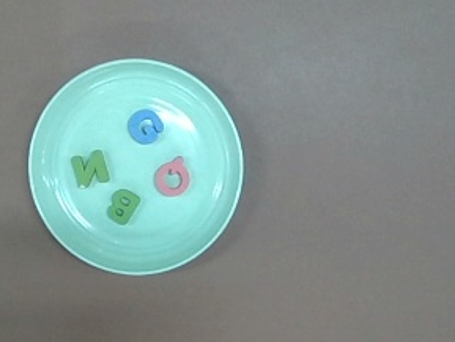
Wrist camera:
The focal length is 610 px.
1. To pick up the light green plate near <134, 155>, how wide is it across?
19.7 centimetres
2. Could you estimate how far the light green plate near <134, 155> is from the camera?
58.1 centimetres
